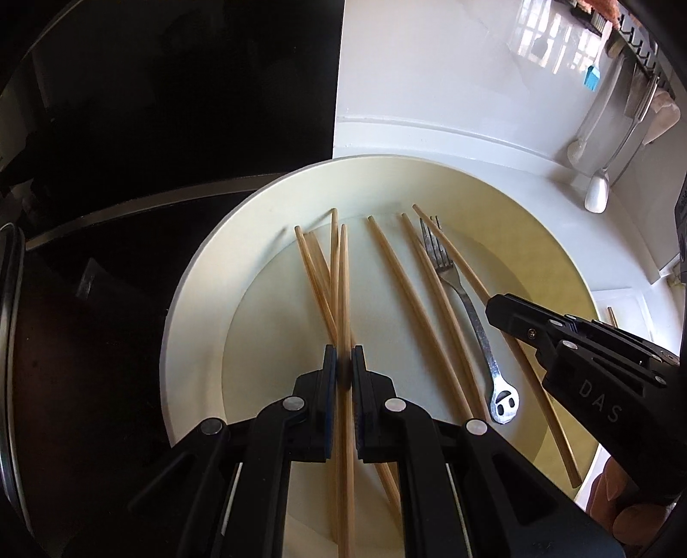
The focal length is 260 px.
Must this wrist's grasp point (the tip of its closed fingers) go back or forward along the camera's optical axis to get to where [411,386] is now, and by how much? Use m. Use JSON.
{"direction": "forward", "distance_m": 0.029}

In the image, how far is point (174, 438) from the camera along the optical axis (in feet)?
0.270

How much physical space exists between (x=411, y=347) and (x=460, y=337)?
0.037 meters

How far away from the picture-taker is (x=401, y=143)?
322mm

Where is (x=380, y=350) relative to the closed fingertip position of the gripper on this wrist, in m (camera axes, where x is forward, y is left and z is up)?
(0.039, -0.025, -0.007)

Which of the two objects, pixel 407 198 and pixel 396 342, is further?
pixel 407 198

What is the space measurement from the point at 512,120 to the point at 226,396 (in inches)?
19.41

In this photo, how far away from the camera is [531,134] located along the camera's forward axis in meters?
0.304

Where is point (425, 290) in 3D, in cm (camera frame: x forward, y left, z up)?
(19.3, -6.2, -0.2)

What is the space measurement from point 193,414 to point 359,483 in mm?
102

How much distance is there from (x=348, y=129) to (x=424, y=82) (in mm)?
121

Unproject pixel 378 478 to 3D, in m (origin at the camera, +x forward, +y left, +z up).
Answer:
(0.128, -0.021, -0.115)

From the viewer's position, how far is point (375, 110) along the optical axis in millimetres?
284

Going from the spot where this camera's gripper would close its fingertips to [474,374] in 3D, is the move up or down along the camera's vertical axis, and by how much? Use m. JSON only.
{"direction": "down", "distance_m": 0.027}

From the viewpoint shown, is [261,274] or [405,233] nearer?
[261,274]

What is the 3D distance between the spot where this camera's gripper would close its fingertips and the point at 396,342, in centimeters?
5.6

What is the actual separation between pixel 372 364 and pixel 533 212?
12.96 inches

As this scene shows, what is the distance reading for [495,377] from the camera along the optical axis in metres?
0.160

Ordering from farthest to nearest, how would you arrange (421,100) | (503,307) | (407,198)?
(421,100) → (407,198) → (503,307)

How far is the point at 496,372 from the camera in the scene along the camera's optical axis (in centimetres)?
16.2

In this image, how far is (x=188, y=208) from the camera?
248 millimetres

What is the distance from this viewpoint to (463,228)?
0.727 ft

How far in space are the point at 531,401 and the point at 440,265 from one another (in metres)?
0.137

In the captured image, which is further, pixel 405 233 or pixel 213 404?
pixel 405 233

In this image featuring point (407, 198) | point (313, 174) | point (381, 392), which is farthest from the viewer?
point (407, 198)

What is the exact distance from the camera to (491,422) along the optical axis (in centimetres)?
14.5

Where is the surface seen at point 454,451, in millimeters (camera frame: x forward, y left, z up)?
(60, -32, -47)
